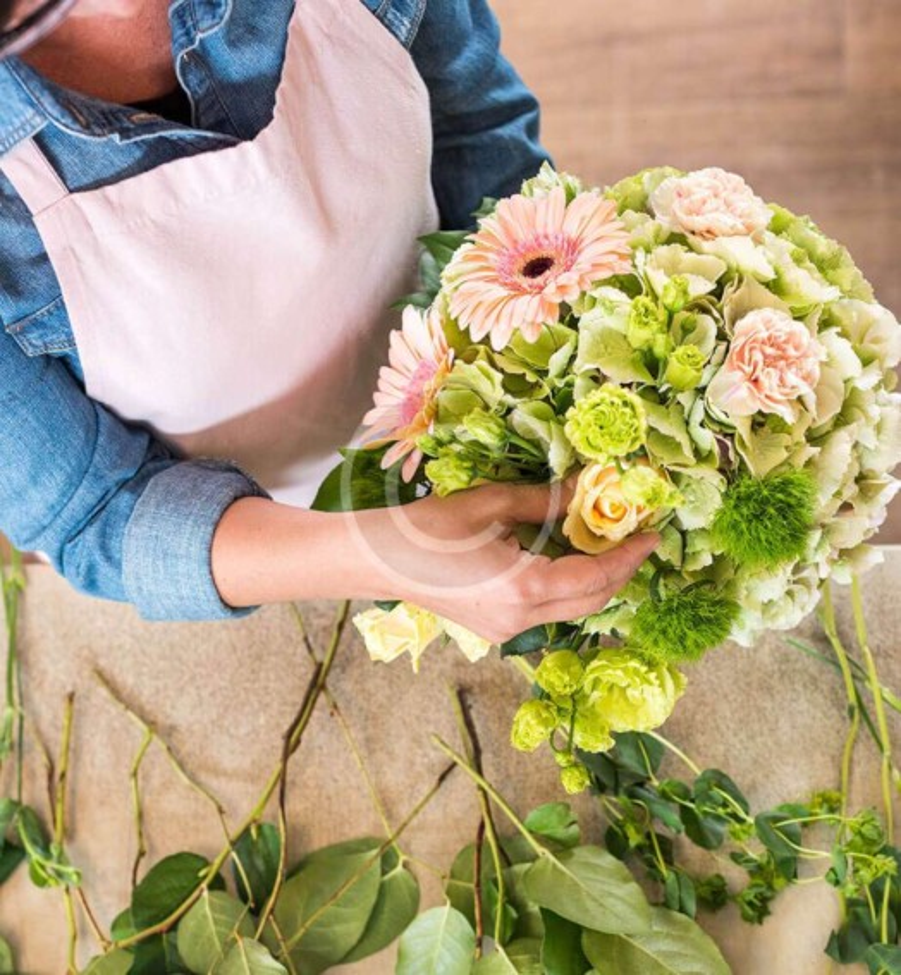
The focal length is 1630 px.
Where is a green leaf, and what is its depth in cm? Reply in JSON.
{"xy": [327, 903], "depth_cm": 112.0}
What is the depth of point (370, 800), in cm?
117.5
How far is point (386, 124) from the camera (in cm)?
109.2
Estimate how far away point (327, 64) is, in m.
1.074
